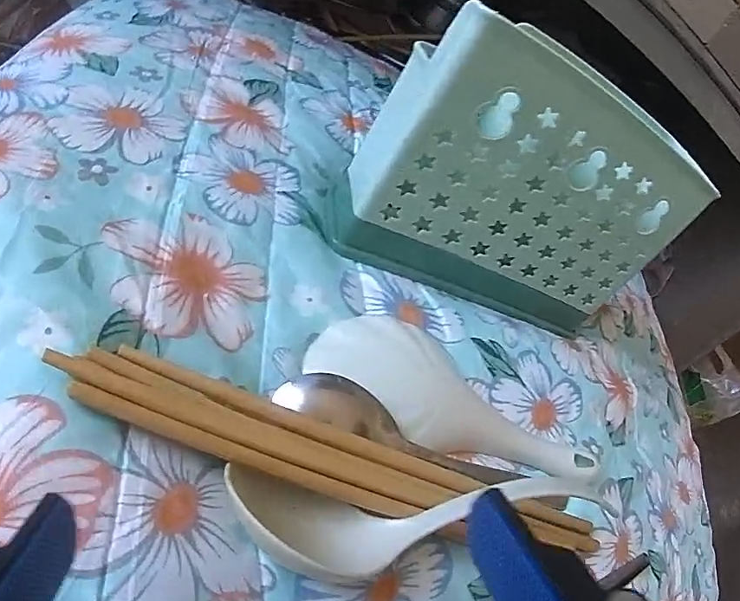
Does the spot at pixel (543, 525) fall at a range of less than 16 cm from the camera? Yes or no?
No.
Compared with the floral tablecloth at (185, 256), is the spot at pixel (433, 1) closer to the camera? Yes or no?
No.
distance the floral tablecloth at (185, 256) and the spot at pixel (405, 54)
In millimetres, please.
Straight line: 482 mm.
